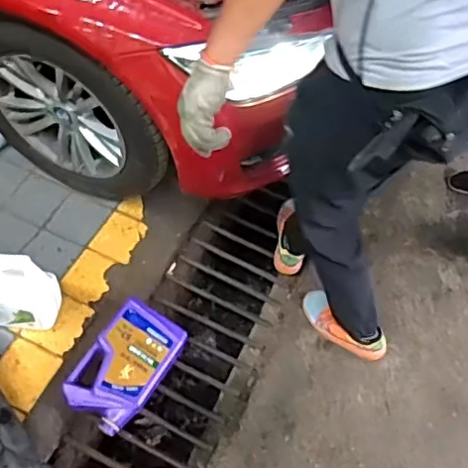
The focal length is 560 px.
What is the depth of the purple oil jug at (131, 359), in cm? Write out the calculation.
Opposite edges: (176, 324), (99, 429)
Real size ~ 34.2 cm
Size in pixels = sqrt((176 - 99)**2 + (429 - 324)**2) = 130 px
Depth = focal length * real size / size in pixels = 560 * 34.2 / 130 = 147.3 cm
